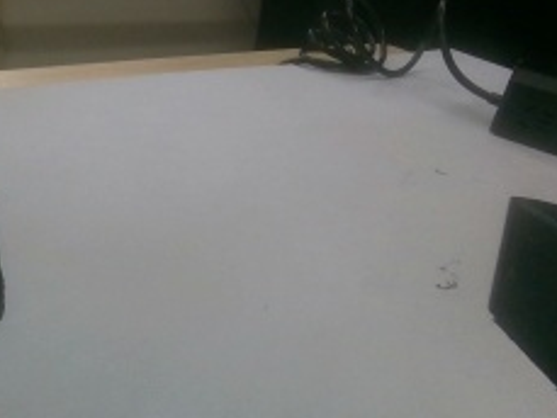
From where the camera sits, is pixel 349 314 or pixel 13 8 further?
pixel 13 8

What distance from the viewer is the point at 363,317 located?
0.783 feet

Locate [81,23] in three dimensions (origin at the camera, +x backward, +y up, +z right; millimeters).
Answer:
(-1432, 538, -566)

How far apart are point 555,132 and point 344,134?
16.5cm

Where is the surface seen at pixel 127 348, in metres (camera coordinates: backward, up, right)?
(-0.195, -0.053, -0.057)

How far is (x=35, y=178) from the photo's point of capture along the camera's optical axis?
0.916ft

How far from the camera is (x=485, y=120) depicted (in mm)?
495

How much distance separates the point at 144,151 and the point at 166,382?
0.180 meters

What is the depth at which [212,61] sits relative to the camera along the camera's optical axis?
0.554 m

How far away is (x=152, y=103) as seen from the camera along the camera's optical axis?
1.312 feet

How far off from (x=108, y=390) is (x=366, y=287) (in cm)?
12.9

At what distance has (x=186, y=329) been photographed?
8.27 inches

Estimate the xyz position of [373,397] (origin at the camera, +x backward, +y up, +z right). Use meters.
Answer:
(-0.202, -0.068, 0.033)

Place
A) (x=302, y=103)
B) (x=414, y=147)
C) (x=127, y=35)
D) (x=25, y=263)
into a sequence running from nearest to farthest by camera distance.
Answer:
(x=25, y=263), (x=414, y=147), (x=302, y=103), (x=127, y=35)

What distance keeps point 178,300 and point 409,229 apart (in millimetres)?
146

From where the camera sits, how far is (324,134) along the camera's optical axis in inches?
15.98

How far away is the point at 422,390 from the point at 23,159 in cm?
24.1

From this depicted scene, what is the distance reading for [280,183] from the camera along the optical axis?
327 millimetres

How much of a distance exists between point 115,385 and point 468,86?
42.8 centimetres

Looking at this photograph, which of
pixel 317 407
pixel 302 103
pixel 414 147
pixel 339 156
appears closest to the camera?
pixel 317 407

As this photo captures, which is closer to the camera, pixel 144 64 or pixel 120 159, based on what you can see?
pixel 120 159

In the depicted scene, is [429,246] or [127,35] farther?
[127,35]

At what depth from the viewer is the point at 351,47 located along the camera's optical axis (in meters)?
0.575
